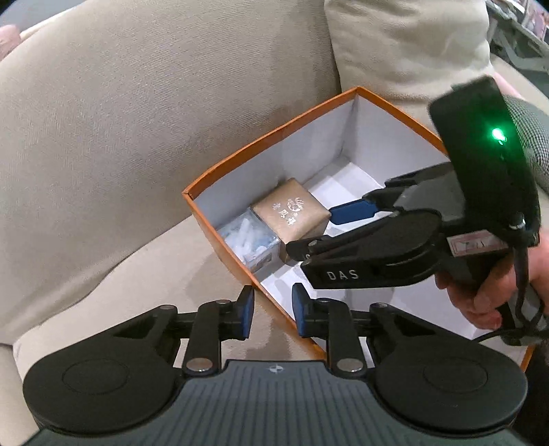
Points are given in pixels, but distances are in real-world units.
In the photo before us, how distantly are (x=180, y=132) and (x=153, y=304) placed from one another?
18.9 centimetres

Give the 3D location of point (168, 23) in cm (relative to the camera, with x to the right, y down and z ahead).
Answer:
(-11.0, -21.3, 17.9)

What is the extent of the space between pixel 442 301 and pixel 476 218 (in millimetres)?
195

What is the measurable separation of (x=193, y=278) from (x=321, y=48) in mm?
328

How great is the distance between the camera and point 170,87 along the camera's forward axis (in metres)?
0.222

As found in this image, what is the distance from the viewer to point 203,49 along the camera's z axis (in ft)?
0.708

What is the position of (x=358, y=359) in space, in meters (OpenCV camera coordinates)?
(0.023, 0.036, 0.063)

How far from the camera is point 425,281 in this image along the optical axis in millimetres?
245

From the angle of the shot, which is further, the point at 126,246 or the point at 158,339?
the point at 126,246

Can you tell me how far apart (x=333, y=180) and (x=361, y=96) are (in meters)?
0.110

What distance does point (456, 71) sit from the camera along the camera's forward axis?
0.248 m

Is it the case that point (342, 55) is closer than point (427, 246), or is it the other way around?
point (427, 246)

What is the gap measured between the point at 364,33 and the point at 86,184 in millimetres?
347

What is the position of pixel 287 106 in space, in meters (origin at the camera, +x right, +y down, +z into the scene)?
(0.014, -0.164, 0.311)

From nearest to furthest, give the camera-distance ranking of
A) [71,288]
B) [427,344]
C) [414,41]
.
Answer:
[427,344]
[414,41]
[71,288]

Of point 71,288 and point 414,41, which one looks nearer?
point 414,41

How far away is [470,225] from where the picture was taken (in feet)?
0.297

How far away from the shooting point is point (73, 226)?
23.3 cm

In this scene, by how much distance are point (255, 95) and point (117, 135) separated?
0.168 metres

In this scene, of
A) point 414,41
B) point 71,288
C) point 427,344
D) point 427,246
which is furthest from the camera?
point 71,288

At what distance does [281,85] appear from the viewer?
0.289 metres

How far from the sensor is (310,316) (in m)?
0.099

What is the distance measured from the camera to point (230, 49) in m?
0.229
